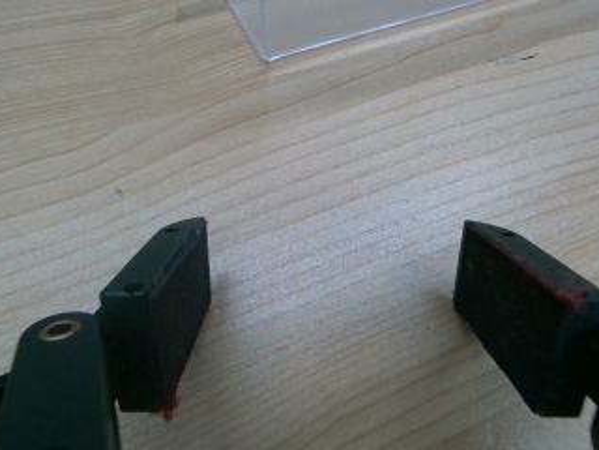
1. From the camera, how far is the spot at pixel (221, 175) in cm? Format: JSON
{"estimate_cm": 12.5}
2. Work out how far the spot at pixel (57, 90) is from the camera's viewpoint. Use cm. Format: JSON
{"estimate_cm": 14.3}
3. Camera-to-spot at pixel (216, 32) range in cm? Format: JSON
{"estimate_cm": 15.9}
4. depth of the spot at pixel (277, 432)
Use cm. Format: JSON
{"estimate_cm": 9.0}
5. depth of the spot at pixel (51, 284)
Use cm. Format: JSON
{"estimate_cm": 10.7}
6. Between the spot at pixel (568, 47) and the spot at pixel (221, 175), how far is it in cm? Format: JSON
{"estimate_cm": 14.3}
